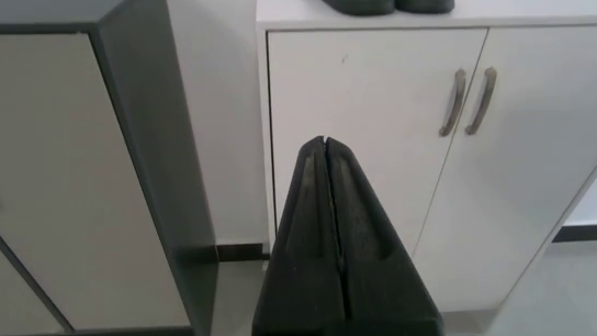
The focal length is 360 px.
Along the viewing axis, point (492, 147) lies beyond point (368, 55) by 7.7 cm.
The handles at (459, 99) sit 47.1 cm from the camera.
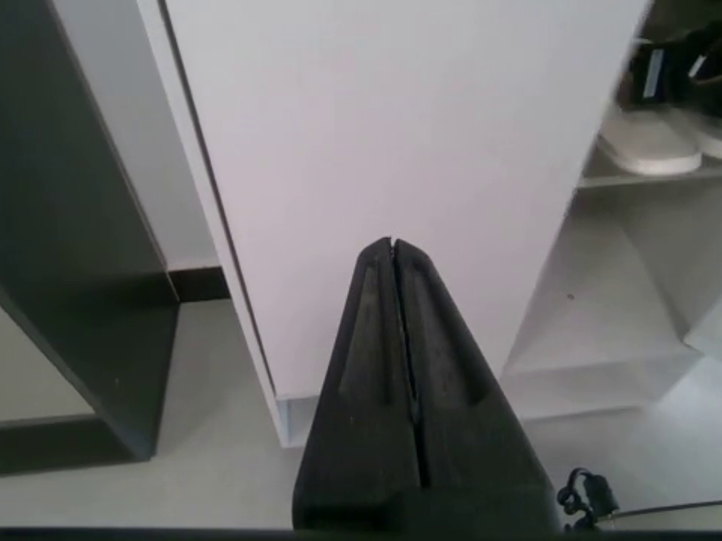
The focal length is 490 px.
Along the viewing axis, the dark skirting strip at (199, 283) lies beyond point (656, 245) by 17.6 cm.
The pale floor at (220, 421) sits 67.4 cm from the camera.
